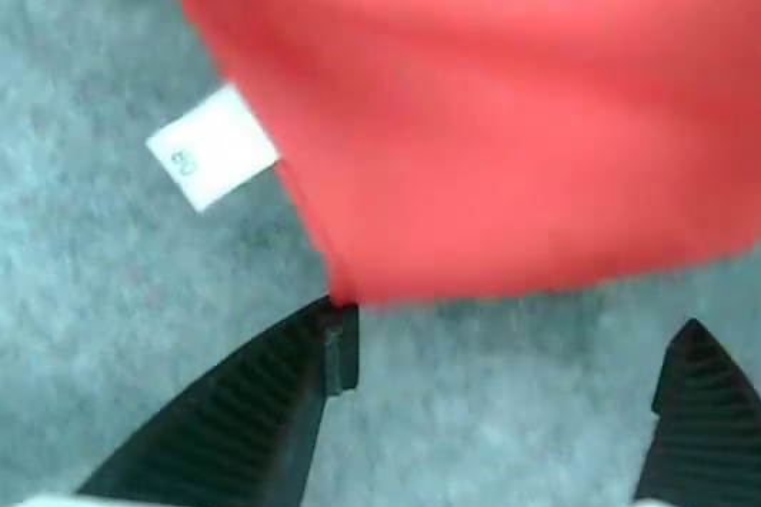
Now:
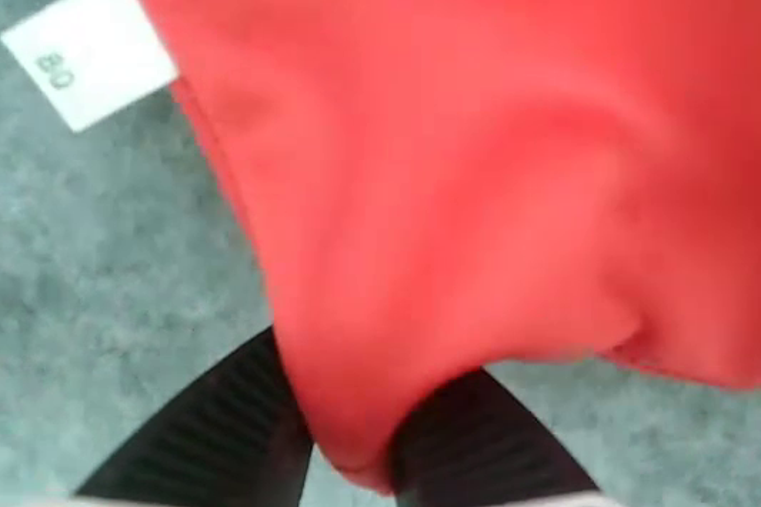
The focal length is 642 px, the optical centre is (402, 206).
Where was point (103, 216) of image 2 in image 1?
[230, 332]
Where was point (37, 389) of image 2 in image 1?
hidden
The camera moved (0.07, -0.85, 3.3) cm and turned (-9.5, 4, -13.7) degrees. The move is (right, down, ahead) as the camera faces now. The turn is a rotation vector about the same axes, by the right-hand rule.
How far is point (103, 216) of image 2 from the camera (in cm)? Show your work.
Match in image 1: (230, 332)
Lens distortion: small
Without the rotation = (230, 332) rotated by (9.5, -4, 13.7) degrees = (171, 177)
Disparity in x = 171 - 103 = 68 px
Pixels from centre = 171 - 402 = -231 px
Depth = (focal length · move right - pixels from centre · move ahead) / disparity = (642 · 0.07 - (-231) · 3.3) / 68 = (44.94 - (-762.3)) / 68 = 807.24 / 68 = 11.9 cm
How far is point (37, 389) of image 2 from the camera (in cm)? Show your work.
Match in image 1: hidden, so can't triangulate
Depth by eye ≈ 14.4 cm
